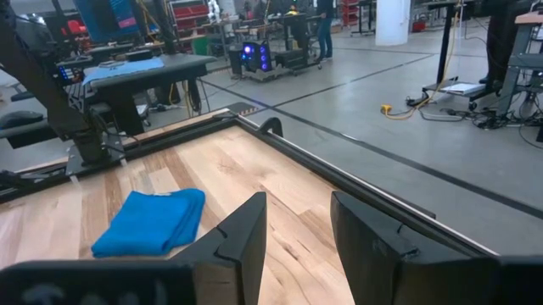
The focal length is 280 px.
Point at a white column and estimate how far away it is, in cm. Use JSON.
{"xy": [391, 33], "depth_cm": 562.3}
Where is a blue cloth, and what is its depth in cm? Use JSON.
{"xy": [155, 221], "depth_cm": 43.9}
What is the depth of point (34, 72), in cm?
47.2
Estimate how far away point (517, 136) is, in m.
2.311
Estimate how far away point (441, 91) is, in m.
3.155
